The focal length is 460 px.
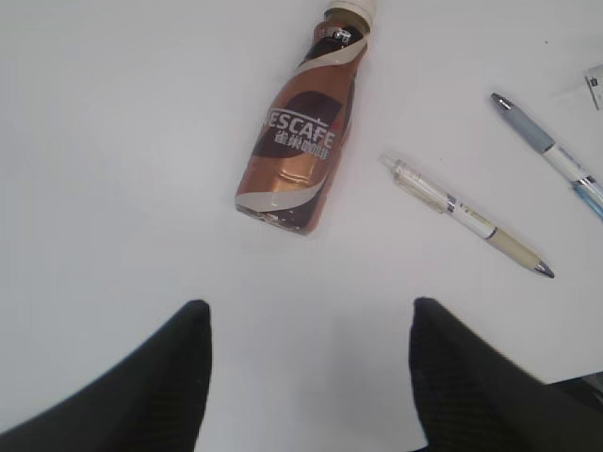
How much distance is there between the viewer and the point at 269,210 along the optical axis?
286mm

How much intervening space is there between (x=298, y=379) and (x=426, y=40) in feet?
0.885

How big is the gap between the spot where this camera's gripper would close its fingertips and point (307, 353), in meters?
0.236

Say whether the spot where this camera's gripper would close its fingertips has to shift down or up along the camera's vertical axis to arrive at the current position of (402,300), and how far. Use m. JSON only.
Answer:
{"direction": "down", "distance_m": 0.036}

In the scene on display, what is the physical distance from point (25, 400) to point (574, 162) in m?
0.437

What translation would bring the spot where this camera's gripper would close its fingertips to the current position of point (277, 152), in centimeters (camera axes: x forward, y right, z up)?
(17.0, -1.8, 6.8)

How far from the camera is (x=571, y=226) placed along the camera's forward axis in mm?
347

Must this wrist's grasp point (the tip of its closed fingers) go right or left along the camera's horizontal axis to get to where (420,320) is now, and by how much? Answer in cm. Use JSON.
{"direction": "right", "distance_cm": 2.5}

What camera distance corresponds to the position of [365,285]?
346 mm

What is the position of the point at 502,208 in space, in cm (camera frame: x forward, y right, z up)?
(34.7, 14.9, 0.1)

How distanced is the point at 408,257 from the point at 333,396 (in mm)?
117

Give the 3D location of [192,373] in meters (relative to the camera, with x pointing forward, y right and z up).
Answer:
(0.102, -0.024, -0.036)

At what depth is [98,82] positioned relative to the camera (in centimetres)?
34.9

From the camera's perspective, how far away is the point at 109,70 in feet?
1.146

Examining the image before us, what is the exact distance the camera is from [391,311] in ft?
1.133

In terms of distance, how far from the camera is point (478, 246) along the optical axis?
346 mm

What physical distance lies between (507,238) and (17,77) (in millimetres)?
380

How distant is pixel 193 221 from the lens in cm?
34.7

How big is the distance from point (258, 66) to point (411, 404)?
0.904 ft

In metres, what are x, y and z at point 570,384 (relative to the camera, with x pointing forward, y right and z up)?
(0.358, 0.205, -0.134)

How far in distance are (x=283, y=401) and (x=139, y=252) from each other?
15.3 cm

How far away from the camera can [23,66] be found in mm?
349
